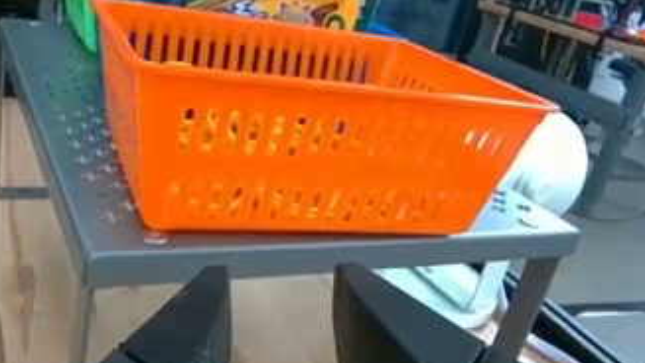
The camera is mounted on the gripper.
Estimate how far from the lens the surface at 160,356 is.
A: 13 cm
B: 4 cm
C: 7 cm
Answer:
C
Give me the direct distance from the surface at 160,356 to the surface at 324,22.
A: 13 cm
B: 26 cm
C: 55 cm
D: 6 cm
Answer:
B
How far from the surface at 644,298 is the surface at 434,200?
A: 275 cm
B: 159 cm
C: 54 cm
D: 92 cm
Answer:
A
